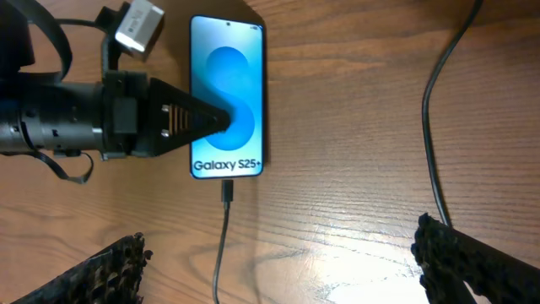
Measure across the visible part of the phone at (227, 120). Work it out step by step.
True size ≈ 15.5 cm
Edge pixels: (227, 20), (227, 176)
Size in pixels = 176 - 20 = 156 px
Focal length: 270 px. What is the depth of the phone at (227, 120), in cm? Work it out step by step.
Depth = focal length · true size / size in pixels = 270 · 15.5 / 156 = 26.8 cm
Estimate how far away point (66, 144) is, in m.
0.207
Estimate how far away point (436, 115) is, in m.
0.221
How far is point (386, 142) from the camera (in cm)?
24.1
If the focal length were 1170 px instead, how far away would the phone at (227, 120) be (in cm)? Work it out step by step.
Depth = focal length · true size / size in pixels = 1170 · 15.5 / 156 = 116.2 cm
